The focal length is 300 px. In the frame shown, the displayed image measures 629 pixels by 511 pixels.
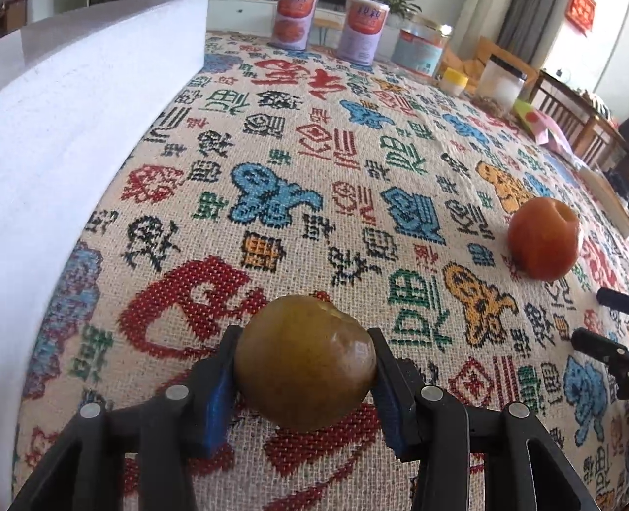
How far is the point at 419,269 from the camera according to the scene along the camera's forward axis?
174mm

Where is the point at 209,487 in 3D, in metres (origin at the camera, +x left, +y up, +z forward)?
(0.038, -0.087, 0.084)

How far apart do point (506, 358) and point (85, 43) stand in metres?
0.284

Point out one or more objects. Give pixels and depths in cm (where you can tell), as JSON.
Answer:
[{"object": "white board", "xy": [11, 152]}, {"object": "patterned cloth", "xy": [331, 177], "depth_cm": 21.0}, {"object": "brown-green fruit", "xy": [306, 362], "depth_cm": 8.4}]

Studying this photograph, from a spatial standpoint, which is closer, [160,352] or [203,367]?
[203,367]

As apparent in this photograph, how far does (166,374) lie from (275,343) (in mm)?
57

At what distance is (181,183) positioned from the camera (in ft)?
0.574

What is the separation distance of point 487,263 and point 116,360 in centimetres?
23.0

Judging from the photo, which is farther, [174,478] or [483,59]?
[483,59]

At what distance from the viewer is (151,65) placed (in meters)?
0.173

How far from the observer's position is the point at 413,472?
0.101 meters

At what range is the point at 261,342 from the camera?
89 millimetres

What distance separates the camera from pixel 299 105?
0.276m

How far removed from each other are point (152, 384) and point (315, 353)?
0.072 metres

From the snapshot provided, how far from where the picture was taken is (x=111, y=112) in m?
0.140

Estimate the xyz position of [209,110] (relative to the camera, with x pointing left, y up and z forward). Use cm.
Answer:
(9.3, 13.0, 23.9)

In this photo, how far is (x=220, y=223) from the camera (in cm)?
16.1

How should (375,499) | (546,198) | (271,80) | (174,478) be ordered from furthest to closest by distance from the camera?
(271,80)
(546,198)
(375,499)
(174,478)
